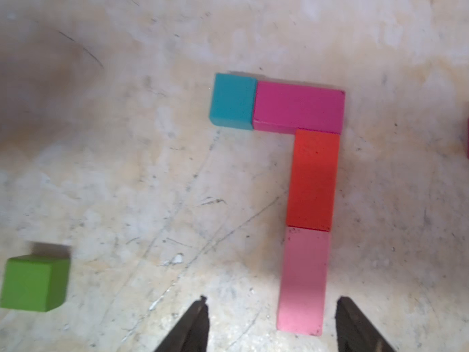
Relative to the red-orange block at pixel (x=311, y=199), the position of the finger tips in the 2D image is lower.
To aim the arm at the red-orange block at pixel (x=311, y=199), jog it 27 mm right and 17 mm up.
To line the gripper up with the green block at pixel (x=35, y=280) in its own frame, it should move 151 mm left and 26 mm down.
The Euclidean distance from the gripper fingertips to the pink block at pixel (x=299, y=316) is 56 mm.
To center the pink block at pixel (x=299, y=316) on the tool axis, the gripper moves 19 mm right and 42 mm down.
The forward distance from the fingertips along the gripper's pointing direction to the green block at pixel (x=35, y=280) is 43 mm.
